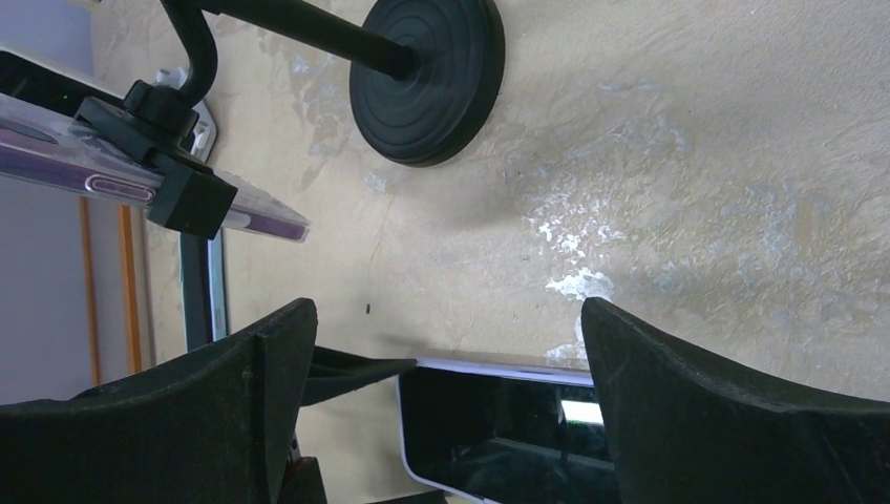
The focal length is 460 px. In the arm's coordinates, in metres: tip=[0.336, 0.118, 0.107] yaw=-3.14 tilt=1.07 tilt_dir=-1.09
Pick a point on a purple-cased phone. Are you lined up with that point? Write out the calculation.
Purple-cased phone: at (53, 147)
Where the gripper would land if it went straight down: (576, 290)
Gap right in the picture ~ -0.085 m
Gap up in the picture ~ 0.049 m
Picture right, in the arm's axes = (cos(yaw), sin(yaw)) = (cos(-3.14), sin(-3.14)) = (-1.000, -0.002)
Picture up, in the arm's axes = (-sin(yaw), cos(yaw)) = (0.002, -1.000)
Move = gap right * picture right + gap up * picture up = -0.085 * (-1.000, -0.002) + 0.049 * (0.002, -1.000) = (0.085, -0.049) m
New position = tip + move = (0.336, 0.118) + (0.085, -0.049) = (0.421, 0.069) m
Distance to move = sqrt(0.085**2 + (-0.049)**2) = 0.098 m
Lined up (within 0.02 m)? 0.098 >= 0.02, so no
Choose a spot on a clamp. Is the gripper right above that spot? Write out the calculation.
Clamp: at (173, 179)
Where the gripper would land if it went straight down: (576, 290)
Gap right in the picture ~ -0.084 m
Gap up in the picture ~ 0.044 m
Picture right, in the arm's axes = (cos(yaw), sin(yaw)) = (cos(-3.14), sin(-3.14)) = (-1.000, -0.002)
Picture up, in the arm's axes = (-sin(yaw), cos(yaw)) = (0.002, -1.000)
Move = gap right * picture right + gap up * picture up = -0.084 * (-1.000, -0.002) + 0.044 * (0.002, -1.000) = (0.084, -0.044) m
New position = tip + move = (0.336, 0.118) + (0.084, -0.044) = (0.420, 0.074) m
Distance to move = sqrt(0.084**2 + (-0.044)**2) = 0.095 m
Lined up (within 0.02 m)? 0.095 >= 0.02, so no
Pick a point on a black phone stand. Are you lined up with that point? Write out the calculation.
Black phone stand: at (425, 79)
Where the gripper would land if it went straight down: (576, 290)
Gap right in the picture ~ -0.078 m
Gap up in the picture ~ 0.115 m
Picture right, in the arm's axes = (cos(yaw), sin(yaw)) = (cos(-3.14), sin(-3.14)) = (-1.000, -0.002)
Picture up, in the arm's axes = (-sin(yaw), cos(yaw)) = (0.002, -1.000)
Move = gap right * picture right + gap up * picture up = -0.078 * (-1.000, -0.002) + 0.115 * (0.002, -1.000) = (0.078, -0.115) m
New position = tip + move = (0.336, 0.118) + (0.078, -0.115) = (0.414, 0.003) m
Distance to move = sqrt(0.078**2 + (-0.115)**2) = 0.139 m
Lined up (within 0.02 m)? 0.139 >= 0.02, so no
